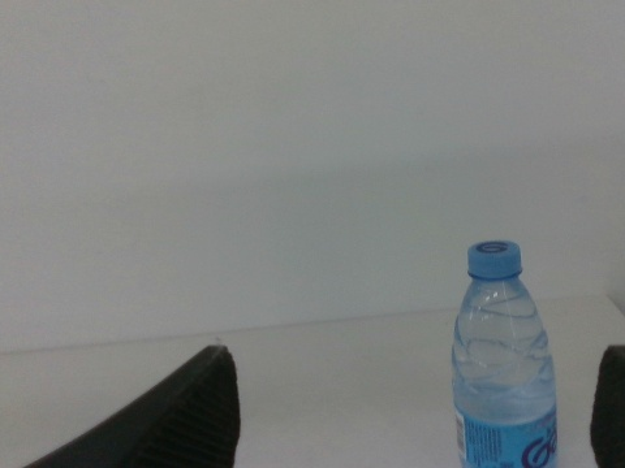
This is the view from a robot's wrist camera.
### How far would my fingertips travel in a straight line to get to the bottle? [cm] Return JSON.
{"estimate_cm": 24.7}

